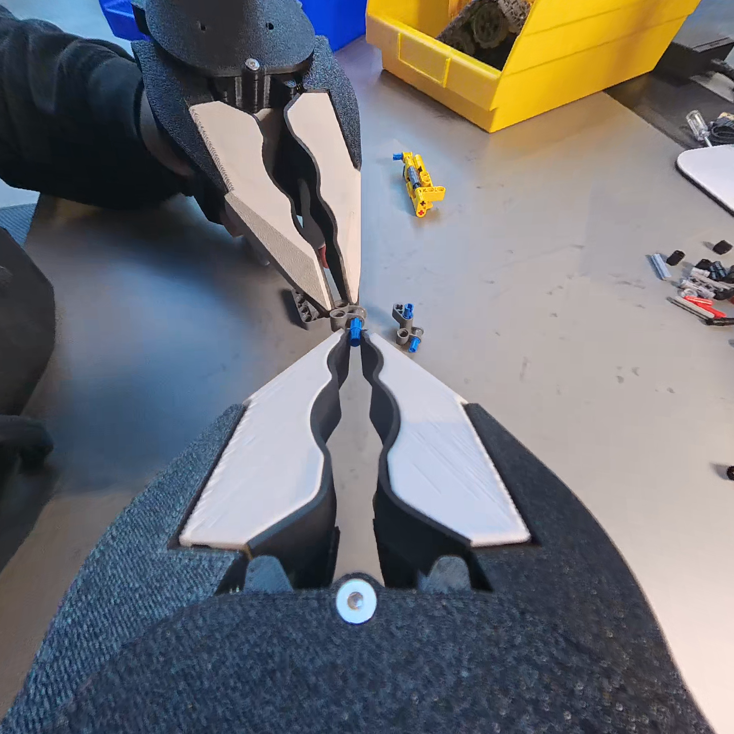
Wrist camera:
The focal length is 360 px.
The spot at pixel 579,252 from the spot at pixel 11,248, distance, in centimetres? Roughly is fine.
39 centimetres
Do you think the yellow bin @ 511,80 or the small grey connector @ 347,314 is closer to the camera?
the small grey connector
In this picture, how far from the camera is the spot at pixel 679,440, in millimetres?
194 millimetres
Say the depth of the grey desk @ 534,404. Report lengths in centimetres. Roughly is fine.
20 centimetres
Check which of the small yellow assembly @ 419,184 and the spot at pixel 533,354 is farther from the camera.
the small yellow assembly @ 419,184
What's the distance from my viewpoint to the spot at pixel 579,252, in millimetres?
272 millimetres
